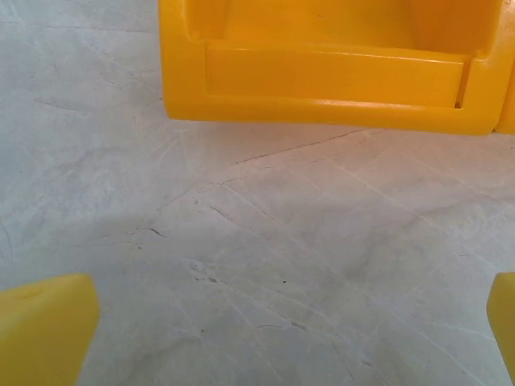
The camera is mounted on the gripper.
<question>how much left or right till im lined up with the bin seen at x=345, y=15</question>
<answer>Right: 0.03 m.</answer>
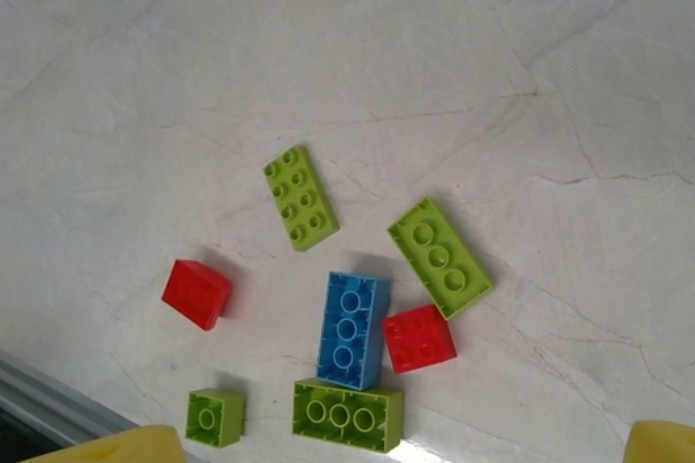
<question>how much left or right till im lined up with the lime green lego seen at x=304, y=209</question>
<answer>Left: 0.06 m.</answer>
